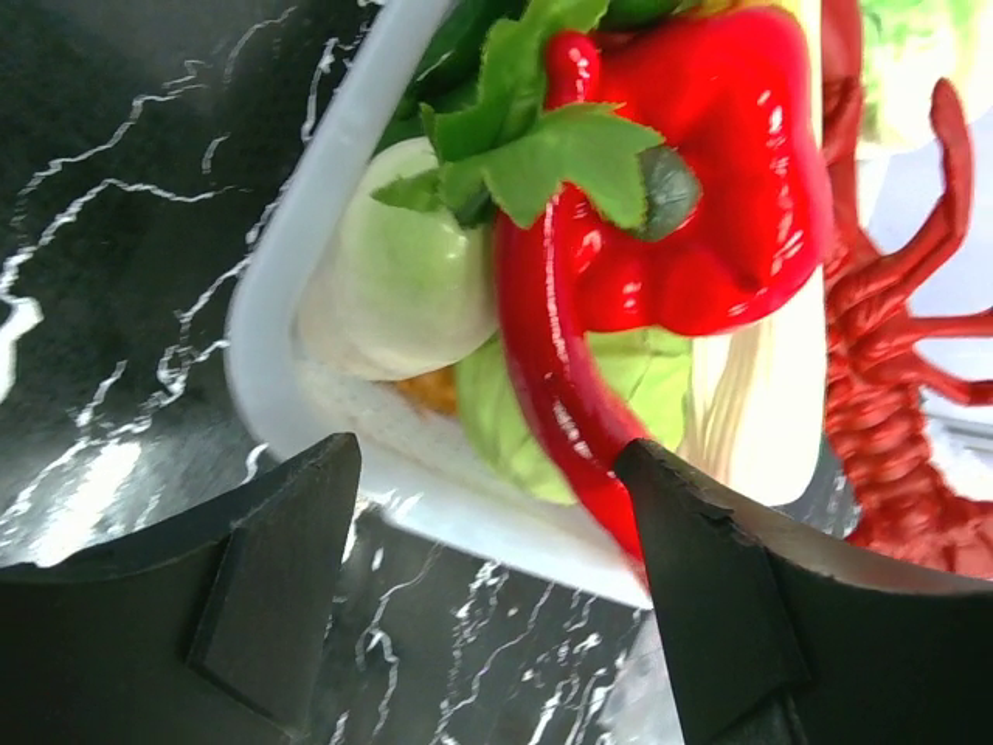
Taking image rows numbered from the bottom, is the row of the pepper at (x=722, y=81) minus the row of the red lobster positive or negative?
positive

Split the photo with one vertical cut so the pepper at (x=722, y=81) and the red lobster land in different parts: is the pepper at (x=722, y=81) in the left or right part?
left

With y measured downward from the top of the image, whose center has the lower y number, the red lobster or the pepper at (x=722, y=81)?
the pepper

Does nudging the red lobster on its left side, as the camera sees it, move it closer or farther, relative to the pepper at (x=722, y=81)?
farther

